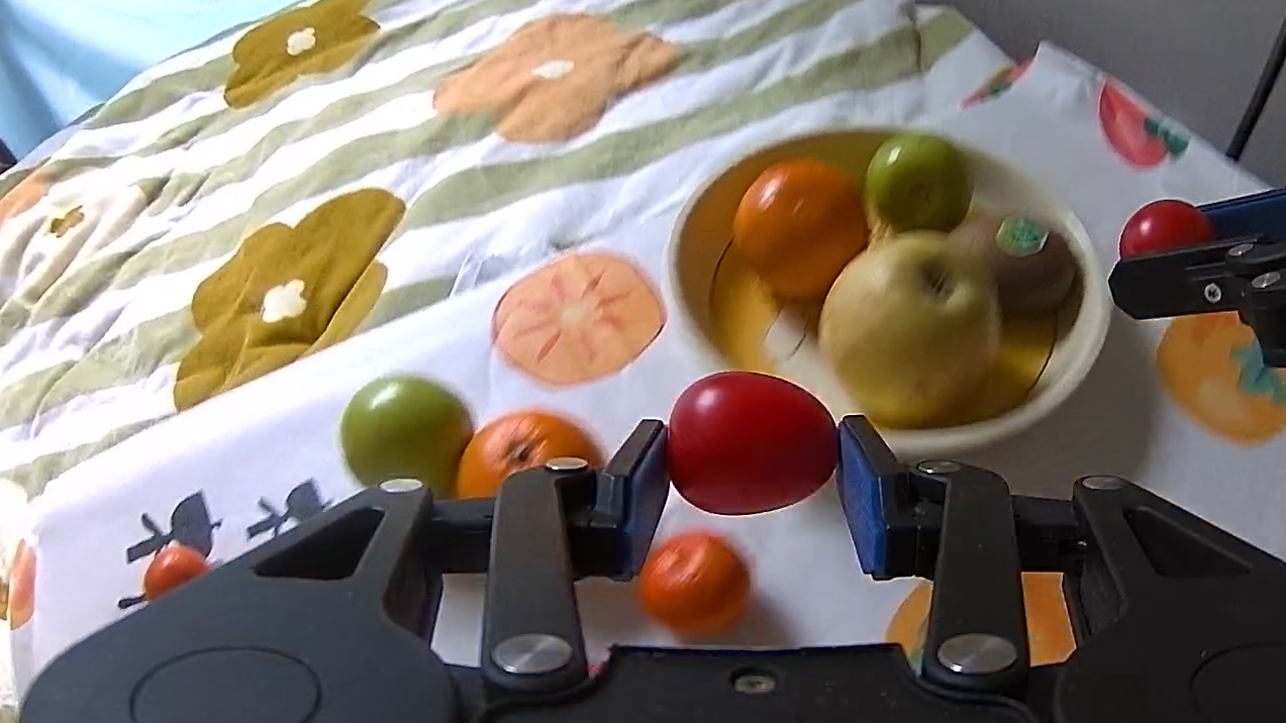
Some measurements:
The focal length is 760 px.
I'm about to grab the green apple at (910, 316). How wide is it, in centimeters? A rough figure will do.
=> 7 centimeters
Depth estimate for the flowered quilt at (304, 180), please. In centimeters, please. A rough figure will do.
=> 73 centimeters
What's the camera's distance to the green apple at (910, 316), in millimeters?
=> 268 millimeters
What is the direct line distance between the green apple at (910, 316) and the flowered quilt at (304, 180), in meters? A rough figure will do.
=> 0.73 meters
